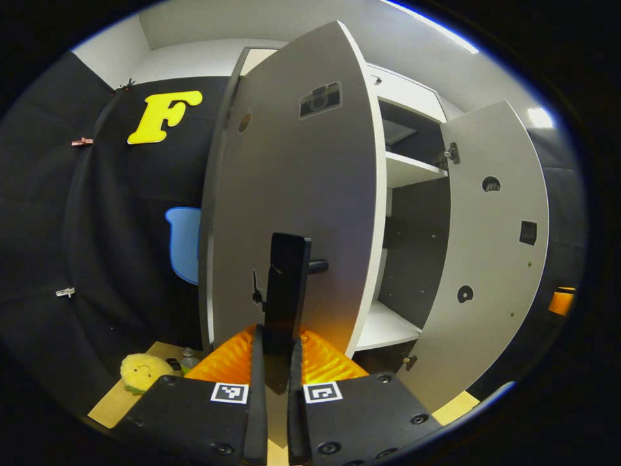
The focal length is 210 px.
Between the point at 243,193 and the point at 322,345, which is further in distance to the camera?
the point at 243,193

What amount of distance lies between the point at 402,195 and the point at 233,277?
59.7cm

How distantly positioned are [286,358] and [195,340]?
84.3 centimetres

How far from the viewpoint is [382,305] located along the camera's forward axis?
657 mm

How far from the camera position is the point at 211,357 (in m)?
0.078

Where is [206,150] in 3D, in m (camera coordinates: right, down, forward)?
(-0.360, -0.346, 0.625)

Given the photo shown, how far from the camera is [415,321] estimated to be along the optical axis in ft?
1.581

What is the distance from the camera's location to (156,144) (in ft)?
1.827

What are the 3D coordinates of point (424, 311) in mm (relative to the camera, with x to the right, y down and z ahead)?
(314, 229, 458)

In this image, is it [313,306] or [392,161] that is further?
[392,161]

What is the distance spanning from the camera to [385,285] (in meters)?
0.686

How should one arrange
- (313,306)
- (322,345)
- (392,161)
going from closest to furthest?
(322,345) → (313,306) → (392,161)

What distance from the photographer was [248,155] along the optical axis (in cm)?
22.3

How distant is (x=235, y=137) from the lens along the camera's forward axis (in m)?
0.258

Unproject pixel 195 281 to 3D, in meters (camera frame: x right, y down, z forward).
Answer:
(-0.407, 0.202, 0.642)

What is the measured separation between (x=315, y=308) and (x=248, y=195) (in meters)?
0.151

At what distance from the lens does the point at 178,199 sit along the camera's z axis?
60.5cm

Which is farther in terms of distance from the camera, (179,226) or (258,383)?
(179,226)

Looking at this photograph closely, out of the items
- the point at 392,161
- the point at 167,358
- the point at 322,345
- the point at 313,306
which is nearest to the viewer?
the point at 322,345

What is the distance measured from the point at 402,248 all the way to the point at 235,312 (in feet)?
1.811

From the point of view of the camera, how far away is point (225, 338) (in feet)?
0.857

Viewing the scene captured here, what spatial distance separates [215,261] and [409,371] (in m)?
0.585
